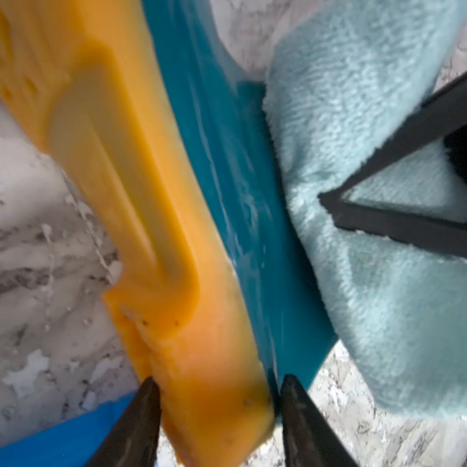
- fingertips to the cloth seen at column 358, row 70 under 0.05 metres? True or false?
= False.
